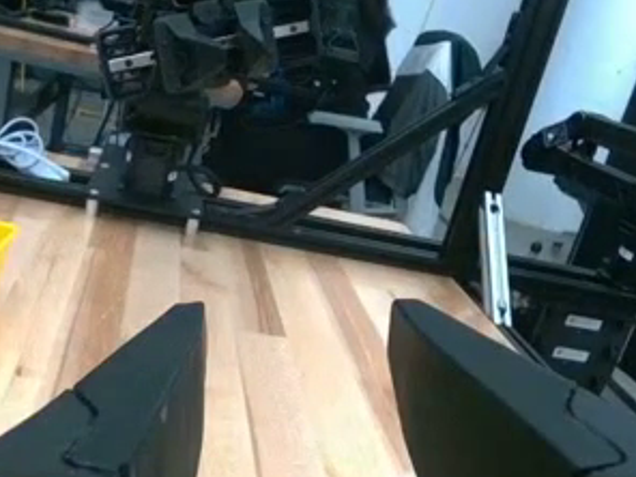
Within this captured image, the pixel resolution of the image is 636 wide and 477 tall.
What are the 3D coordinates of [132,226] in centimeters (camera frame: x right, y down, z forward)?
(-19.2, -1.2, 70.2)

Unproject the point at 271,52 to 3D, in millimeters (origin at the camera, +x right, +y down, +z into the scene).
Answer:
(-39, -152, 563)

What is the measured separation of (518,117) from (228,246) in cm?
33.7

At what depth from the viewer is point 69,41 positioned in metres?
1.924

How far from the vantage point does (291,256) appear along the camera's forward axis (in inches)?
29.44

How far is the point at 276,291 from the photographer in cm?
64.8

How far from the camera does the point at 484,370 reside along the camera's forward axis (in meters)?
0.082

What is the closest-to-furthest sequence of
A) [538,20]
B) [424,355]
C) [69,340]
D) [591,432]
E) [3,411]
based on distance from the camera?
[591,432], [424,355], [3,411], [69,340], [538,20]

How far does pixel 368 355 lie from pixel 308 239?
0.230m

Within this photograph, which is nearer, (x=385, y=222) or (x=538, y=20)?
(x=538, y=20)

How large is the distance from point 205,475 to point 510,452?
336 mm

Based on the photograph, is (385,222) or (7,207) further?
(385,222)

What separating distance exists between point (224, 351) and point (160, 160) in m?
0.280

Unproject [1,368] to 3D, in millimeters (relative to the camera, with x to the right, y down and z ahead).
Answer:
(-197, 81, 415)

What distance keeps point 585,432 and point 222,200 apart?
2.407 feet

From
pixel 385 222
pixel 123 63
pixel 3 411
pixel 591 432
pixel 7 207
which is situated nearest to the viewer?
pixel 591 432

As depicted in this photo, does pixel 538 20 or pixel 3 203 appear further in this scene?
pixel 538 20

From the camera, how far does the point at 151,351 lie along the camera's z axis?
8.4 cm

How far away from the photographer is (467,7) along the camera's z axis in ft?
13.331

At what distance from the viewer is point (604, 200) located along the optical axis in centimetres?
87.9

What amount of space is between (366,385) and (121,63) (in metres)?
0.316

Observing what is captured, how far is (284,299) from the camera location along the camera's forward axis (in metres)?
0.637

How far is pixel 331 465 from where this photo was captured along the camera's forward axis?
1.392 ft
